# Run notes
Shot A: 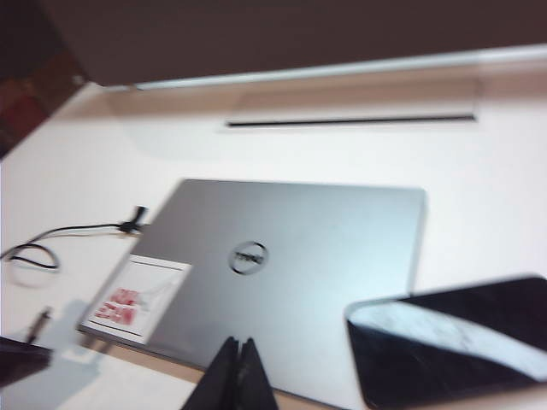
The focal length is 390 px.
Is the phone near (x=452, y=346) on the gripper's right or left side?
right
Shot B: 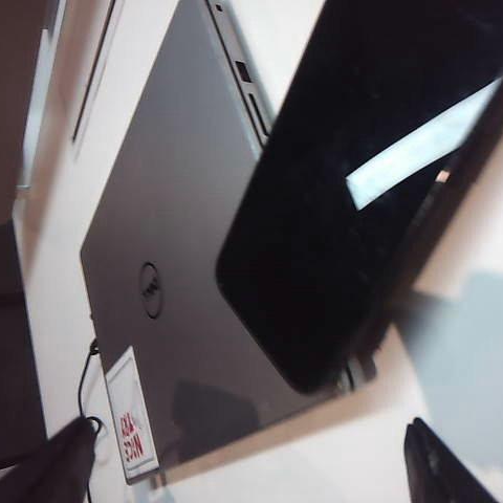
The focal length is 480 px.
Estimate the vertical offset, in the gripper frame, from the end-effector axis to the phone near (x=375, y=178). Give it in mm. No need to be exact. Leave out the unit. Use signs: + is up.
+18
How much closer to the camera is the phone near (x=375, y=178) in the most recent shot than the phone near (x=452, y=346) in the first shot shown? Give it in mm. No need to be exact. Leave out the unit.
131
